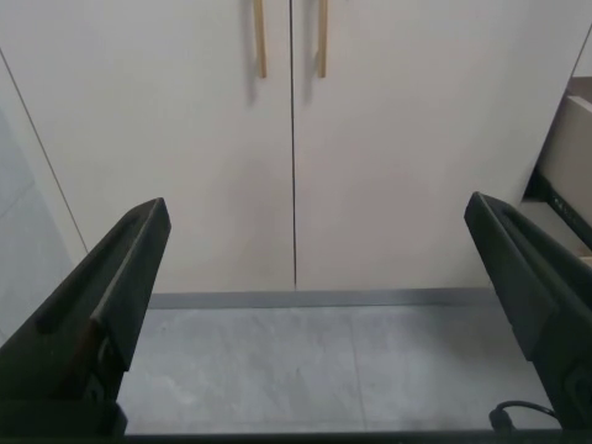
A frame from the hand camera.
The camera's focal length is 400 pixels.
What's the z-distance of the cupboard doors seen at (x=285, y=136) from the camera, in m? 0.636
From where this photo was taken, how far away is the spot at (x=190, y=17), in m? 0.524
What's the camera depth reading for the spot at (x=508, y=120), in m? 0.628
